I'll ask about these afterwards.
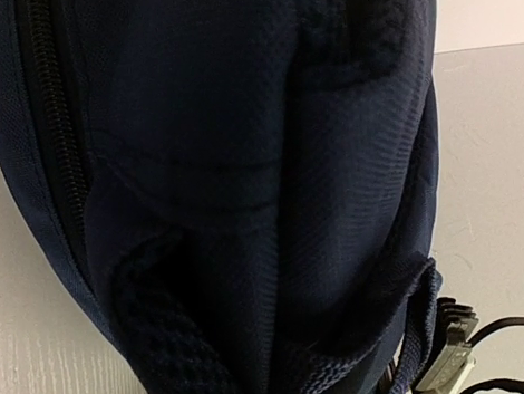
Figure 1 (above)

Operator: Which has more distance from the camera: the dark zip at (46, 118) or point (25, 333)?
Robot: Point (25, 333)
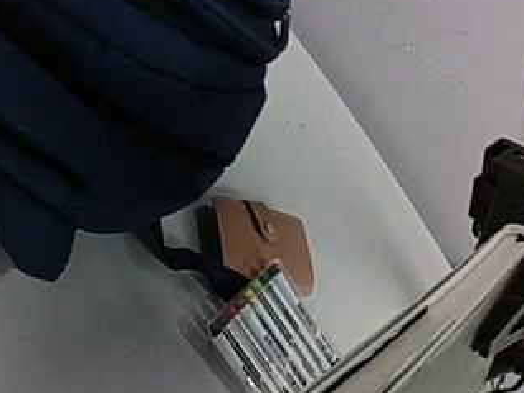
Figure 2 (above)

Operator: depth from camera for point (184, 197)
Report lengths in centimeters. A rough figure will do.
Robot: 32 centimeters
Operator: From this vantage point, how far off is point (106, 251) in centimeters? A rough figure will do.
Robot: 39 centimeters
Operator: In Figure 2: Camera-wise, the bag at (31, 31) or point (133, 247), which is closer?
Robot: The bag at (31, 31)
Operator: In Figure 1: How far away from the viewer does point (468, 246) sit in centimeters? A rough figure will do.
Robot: 71 centimeters
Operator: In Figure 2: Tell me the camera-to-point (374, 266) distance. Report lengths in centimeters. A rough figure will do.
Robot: 62 centimeters
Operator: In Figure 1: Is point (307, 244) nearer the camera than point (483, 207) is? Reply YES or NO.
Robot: YES
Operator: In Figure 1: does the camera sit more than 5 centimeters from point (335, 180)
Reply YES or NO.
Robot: YES
